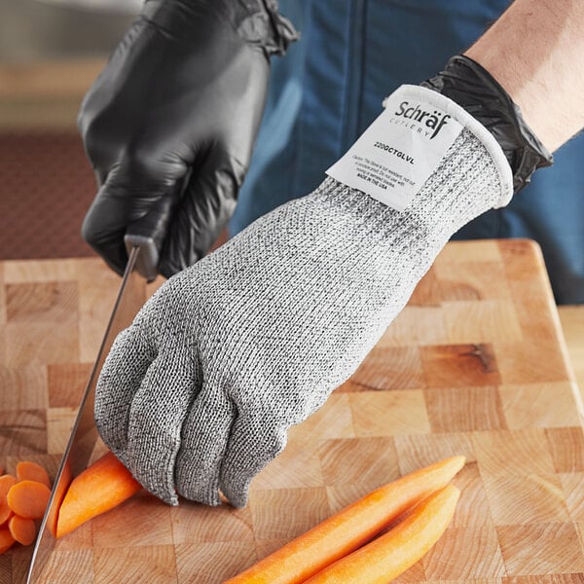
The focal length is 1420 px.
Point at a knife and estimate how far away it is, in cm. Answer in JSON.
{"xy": [85, 415], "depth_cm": 64.3}
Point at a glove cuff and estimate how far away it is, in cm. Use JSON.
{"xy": [492, 115], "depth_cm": 62.8}
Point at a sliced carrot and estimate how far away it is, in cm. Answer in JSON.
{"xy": [95, 492], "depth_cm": 64.1}
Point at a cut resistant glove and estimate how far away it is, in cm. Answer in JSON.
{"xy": [279, 319], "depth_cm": 60.4}
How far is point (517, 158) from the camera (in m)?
0.633
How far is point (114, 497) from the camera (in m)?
0.646
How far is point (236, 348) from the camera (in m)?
0.597
